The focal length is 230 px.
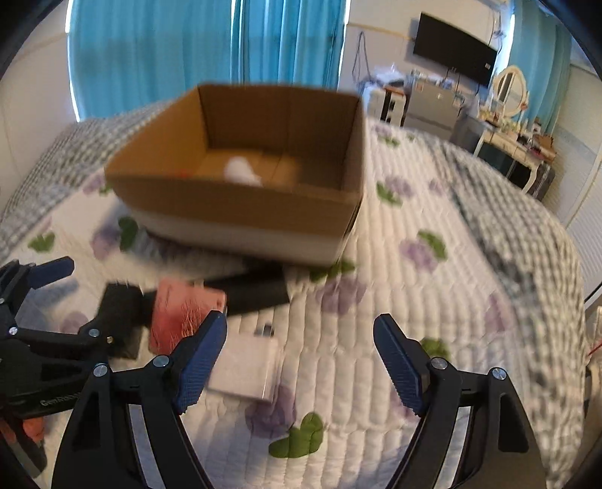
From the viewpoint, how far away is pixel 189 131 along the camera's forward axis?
248 mm

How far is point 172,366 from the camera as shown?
0.216 feet

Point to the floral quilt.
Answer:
(433, 301)

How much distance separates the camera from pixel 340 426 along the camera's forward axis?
137 millimetres

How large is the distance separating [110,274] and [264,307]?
0.584ft

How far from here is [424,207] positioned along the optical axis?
27.3cm

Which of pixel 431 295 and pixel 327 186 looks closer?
pixel 431 295

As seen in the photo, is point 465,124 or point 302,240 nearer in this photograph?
point 302,240

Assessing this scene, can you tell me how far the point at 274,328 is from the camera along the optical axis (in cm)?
19.5

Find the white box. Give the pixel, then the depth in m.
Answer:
(248, 369), 0.153 m

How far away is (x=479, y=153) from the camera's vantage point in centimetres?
135.0

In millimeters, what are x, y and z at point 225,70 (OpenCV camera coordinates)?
(-631, -1517, 1412)

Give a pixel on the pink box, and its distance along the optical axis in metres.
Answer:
(184, 312), 0.174 metres

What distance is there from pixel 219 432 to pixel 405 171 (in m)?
0.395

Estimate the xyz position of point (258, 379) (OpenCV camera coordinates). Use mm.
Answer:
(-31, 91, 148)

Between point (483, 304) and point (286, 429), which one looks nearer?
point (286, 429)

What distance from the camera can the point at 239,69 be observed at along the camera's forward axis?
1.537 metres

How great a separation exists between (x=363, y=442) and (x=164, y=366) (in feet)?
0.505

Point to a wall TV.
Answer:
(452, 56)

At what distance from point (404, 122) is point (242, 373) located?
1.754 meters

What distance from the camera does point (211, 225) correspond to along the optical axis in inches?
6.89
